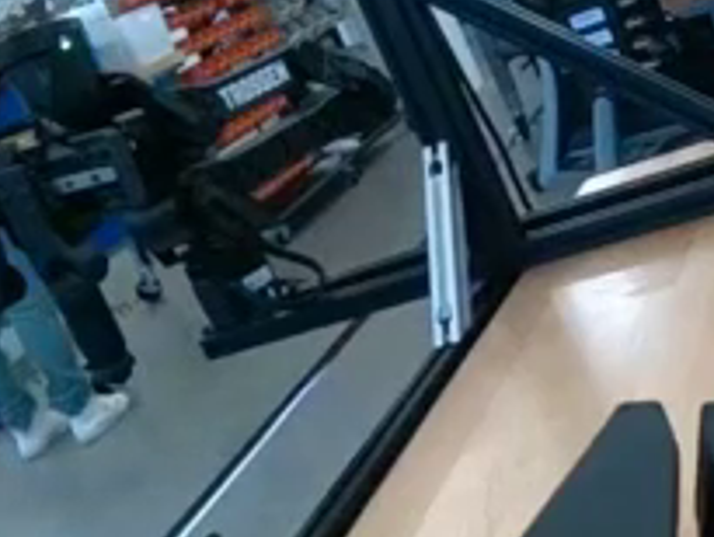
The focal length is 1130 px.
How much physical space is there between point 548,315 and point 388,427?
0.443 feet

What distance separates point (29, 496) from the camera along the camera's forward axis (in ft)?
11.706

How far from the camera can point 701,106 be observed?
0.731 meters

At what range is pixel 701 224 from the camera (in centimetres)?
73.1

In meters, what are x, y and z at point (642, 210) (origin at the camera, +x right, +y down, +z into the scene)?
(0.199, -0.040, 0.761)

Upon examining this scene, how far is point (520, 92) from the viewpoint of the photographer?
2.939 ft

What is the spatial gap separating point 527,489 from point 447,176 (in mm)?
338

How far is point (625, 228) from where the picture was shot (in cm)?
77.0

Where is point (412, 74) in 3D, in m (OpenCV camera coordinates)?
(0.042, -0.136, 0.795)

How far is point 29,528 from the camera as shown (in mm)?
3318

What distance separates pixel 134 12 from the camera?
17.015 ft

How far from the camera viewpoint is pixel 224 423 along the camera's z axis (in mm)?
3367

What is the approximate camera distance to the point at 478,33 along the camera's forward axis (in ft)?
2.718

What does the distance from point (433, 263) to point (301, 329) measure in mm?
174

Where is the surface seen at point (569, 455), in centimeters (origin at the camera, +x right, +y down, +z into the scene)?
(10.1, 8.8, 52.3)
